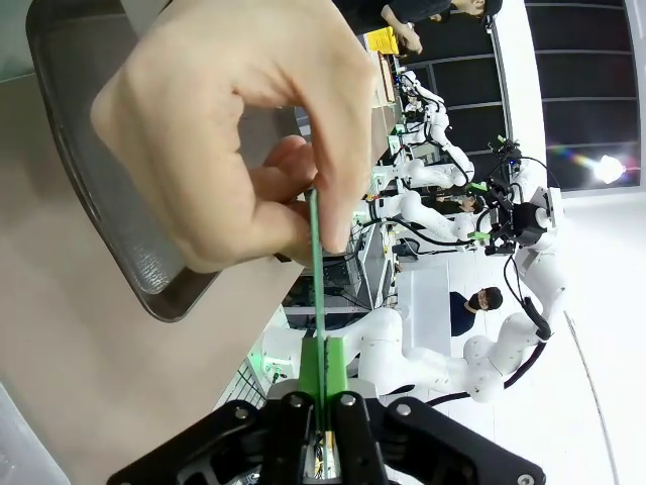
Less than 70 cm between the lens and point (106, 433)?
yes
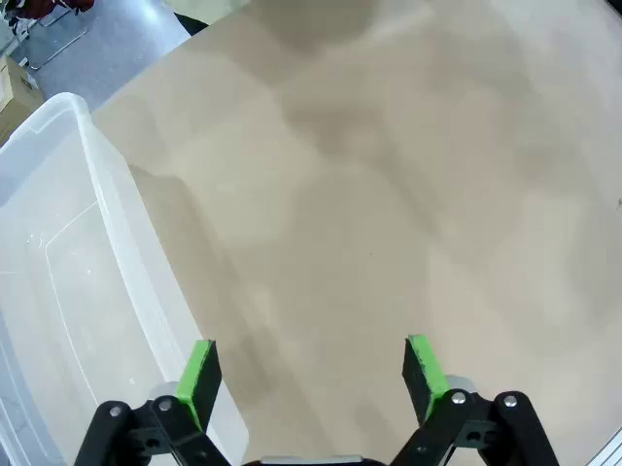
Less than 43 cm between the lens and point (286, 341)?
yes
